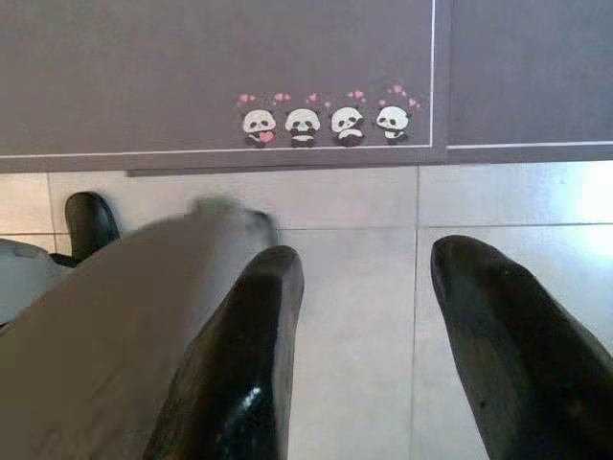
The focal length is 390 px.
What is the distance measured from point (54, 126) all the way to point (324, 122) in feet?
1.375

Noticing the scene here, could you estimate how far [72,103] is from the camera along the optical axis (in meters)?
0.591

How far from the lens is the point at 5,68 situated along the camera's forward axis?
580 mm

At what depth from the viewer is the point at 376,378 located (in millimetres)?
659

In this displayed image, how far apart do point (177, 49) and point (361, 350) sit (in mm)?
563

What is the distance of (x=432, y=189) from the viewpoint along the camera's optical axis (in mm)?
605

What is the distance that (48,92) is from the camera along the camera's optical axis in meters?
0.588

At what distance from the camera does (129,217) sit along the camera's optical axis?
24.06 inches

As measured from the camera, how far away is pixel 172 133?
23.48 inches

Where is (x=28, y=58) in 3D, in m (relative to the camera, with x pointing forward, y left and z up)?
(0.580, 0.420, 0.251)

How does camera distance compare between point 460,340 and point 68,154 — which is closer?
point 460,340

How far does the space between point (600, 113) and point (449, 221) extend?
27.4 centimetres

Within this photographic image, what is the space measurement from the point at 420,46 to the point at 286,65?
20.3cm

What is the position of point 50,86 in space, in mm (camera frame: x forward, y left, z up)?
(587, 393, 212)

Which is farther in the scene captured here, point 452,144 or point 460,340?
point 452,144

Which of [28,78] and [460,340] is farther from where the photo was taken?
[28,78]

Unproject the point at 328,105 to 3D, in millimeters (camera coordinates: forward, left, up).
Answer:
(590, -32, 182)

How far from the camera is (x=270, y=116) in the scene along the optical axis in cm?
59.3

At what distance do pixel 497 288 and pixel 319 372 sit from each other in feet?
2.082

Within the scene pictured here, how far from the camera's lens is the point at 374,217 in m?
0.614

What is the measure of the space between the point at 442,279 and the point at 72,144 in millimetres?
659
